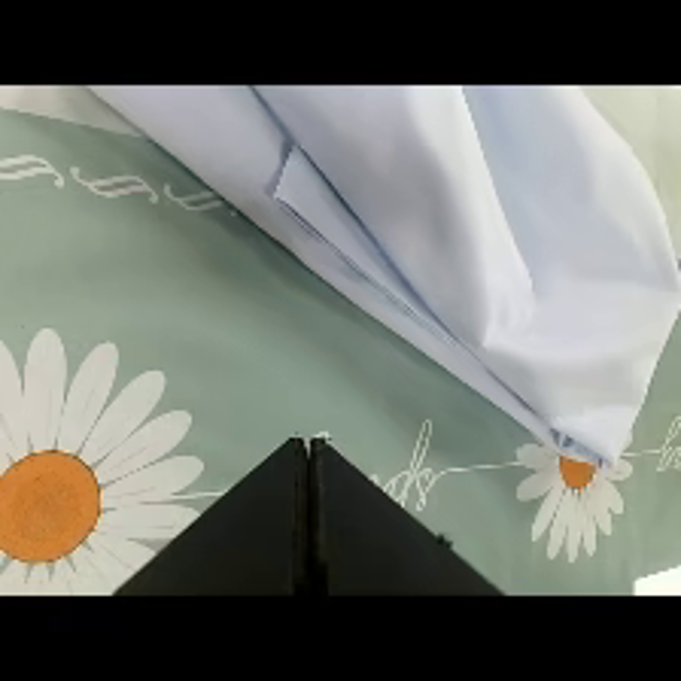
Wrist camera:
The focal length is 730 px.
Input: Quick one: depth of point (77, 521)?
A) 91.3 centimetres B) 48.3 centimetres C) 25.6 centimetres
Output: C
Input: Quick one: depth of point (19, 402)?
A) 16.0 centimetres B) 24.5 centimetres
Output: B
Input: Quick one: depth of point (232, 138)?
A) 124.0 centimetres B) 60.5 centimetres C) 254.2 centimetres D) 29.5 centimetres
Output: D
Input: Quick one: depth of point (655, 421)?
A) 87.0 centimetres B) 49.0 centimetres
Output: B
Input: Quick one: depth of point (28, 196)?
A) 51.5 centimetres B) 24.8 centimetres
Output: B
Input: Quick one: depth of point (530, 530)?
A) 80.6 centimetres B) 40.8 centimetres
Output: B
